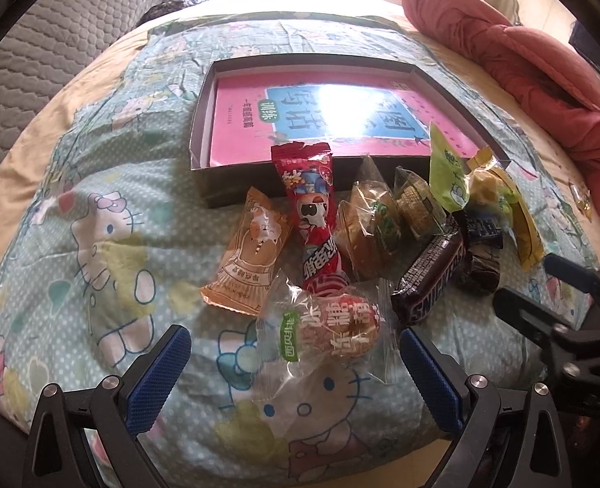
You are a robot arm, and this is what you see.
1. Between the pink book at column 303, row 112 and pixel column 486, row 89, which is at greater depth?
Pixel column 486, row 89.
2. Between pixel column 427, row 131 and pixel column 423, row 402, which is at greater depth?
Pixel column 427, row 131.
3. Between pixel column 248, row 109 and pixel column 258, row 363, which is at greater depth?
Pixel column 248, row 109.
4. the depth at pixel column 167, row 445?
94 mm.
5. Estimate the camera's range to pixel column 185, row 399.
108 mm.
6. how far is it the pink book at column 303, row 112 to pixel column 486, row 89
518 mm.
